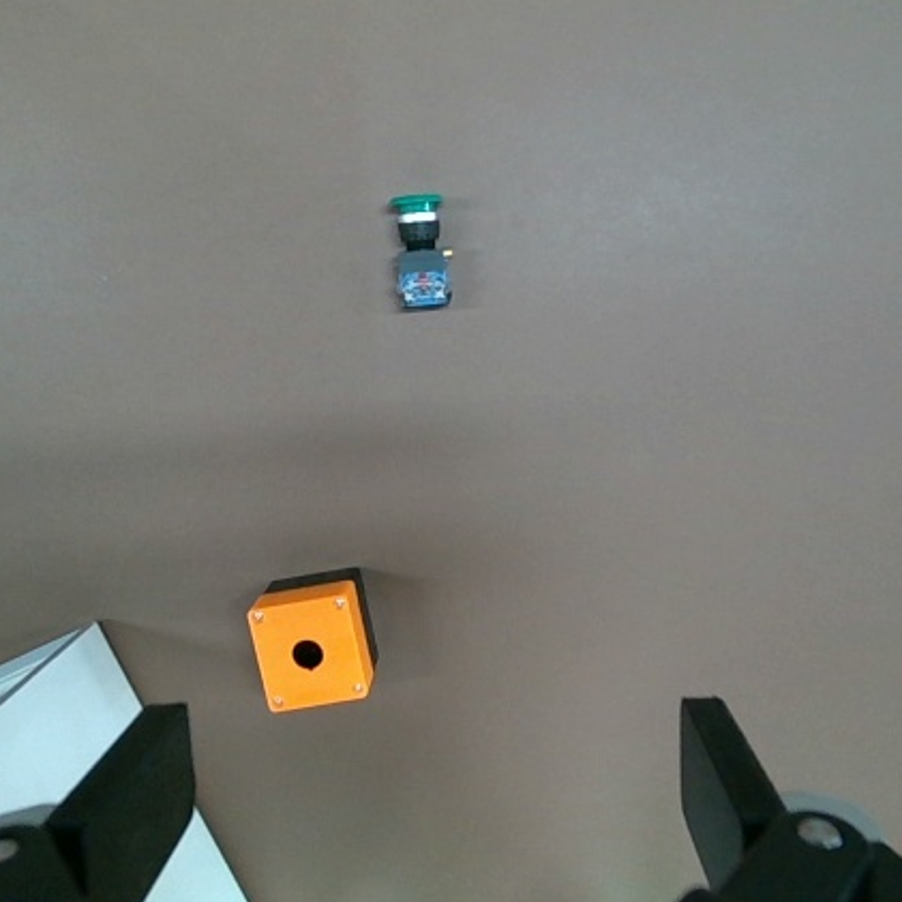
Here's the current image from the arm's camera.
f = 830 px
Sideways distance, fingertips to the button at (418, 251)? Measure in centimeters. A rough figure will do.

Left 4 centimeters

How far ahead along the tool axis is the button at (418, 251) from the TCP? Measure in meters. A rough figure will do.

0.43 meters

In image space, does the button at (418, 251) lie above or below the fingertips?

Above

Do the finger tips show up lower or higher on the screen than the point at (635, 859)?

Higher

